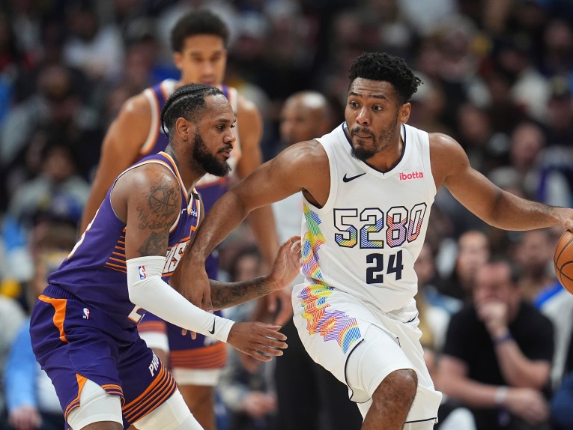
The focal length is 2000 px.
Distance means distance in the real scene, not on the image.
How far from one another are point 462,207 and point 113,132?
10742mm

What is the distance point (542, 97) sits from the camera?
26.9 m

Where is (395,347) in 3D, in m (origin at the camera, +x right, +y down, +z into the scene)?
(0.59, 0.71, 10.71)

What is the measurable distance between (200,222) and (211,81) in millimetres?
2388

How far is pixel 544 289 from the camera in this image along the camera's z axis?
19.7 meters

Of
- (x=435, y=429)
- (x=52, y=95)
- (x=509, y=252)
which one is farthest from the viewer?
(x=52, y=95)

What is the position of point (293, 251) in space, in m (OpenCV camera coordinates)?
(0.04, 0.22, 11.94)

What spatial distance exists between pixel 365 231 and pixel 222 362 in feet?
9.55

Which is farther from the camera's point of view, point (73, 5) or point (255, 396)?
point (73, 5)

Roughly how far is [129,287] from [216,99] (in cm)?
134

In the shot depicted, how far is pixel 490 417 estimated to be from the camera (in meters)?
16.6

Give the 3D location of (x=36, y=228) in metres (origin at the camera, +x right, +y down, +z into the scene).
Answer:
(-2.71, 0.15, 21.75)

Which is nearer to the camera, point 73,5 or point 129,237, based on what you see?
point 129,237

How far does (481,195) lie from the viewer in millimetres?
11903

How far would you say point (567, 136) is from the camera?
80.9 ft

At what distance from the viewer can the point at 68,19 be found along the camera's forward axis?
2905 centimetres

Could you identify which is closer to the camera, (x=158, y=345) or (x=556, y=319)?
(x=158, y=345)

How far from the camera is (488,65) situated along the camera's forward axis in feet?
90.0

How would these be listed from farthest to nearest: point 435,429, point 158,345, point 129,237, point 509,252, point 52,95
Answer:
point 52,95 → point 509,252 → point 435,429 → point 158,345 → point 129,237

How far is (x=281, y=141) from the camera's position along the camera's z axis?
26018mm

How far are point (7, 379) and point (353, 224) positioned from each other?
624 centimetres

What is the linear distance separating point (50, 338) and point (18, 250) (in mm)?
12719

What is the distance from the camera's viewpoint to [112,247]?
10.6 meters
